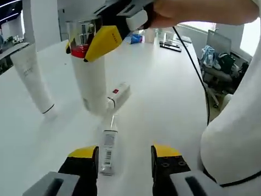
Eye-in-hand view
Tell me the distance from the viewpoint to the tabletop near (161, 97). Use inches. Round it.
13 in
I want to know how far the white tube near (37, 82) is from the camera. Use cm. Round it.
18 cm
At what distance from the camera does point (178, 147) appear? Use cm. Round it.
22 cm
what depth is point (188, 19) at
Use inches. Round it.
7 in
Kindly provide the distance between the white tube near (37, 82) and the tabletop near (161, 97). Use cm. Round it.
32 cm
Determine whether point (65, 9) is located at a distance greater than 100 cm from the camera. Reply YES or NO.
YES
